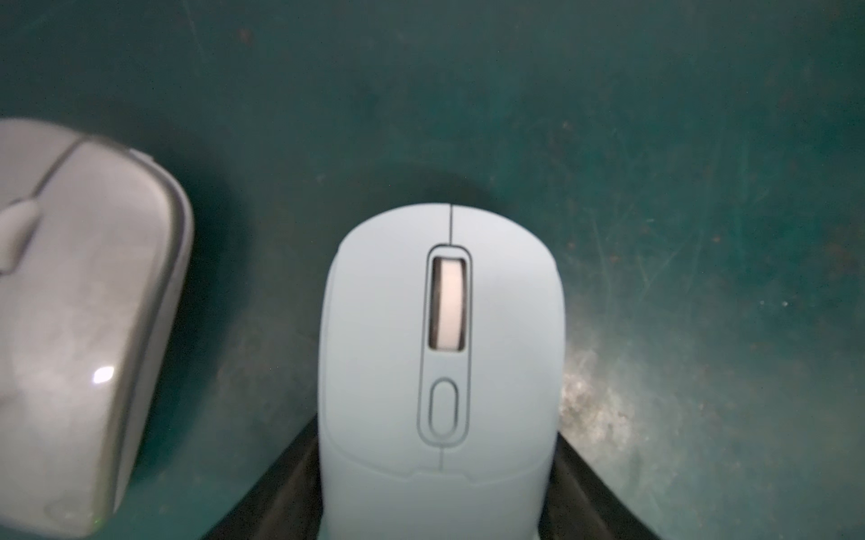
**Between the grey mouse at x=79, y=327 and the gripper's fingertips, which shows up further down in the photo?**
The gripper's fingertips are further down in the photo.

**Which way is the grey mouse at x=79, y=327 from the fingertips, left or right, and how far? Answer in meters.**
It's 0.080 meters left.

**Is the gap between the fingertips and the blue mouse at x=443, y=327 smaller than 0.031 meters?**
No

